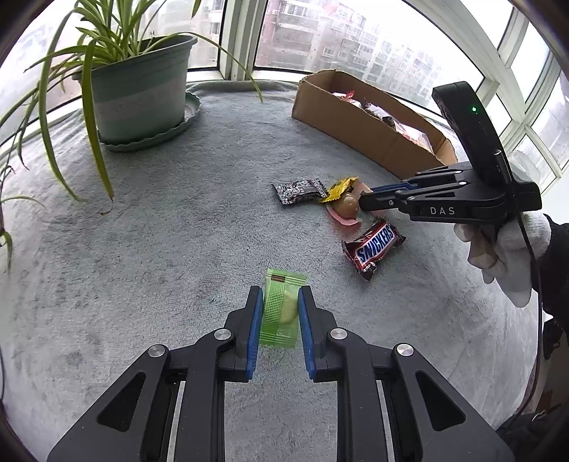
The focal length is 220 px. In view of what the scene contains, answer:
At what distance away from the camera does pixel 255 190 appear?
0.659 ft

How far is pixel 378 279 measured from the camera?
0.178 m

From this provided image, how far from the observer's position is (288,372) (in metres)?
0.128

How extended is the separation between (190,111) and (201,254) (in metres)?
0.219

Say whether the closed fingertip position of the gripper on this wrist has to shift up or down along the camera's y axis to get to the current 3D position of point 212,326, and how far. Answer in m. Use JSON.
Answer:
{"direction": "down", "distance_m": 0.026}

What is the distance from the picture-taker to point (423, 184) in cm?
18.6

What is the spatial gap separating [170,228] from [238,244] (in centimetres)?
5.8

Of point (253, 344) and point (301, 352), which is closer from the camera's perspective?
point (253, 344)

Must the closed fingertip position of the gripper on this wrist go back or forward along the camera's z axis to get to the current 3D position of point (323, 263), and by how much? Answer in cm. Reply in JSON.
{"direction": "forward", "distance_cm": 4.5}

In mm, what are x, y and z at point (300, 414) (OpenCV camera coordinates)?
(14, 122, 112)

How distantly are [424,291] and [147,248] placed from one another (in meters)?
0.257

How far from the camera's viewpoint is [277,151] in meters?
0.238

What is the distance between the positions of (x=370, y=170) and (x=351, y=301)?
17.8 centimetres

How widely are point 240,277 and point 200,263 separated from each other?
0.032 metres

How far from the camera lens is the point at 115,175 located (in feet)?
0.581

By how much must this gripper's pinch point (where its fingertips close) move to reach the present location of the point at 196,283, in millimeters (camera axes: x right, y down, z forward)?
(-59, -1, 15)

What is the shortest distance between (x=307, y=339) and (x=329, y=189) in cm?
17.0

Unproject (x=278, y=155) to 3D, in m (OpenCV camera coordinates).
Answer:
(-0.002, -0.090, 0.234)

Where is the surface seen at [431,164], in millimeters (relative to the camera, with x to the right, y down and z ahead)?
(193, -92, 220)

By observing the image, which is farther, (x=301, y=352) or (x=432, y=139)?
(x=432, y=139)

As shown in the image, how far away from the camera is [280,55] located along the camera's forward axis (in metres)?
0.324

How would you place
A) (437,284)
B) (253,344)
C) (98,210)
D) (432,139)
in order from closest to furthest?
(253,344)
(98,210)
(437,284)
(432,139)

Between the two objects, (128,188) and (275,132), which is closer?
(128,188)

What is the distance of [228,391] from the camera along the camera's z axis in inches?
4.44

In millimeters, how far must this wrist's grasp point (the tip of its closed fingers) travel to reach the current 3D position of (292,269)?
40

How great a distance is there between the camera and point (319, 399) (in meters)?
0.119

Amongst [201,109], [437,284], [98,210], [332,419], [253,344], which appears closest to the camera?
[253,344]
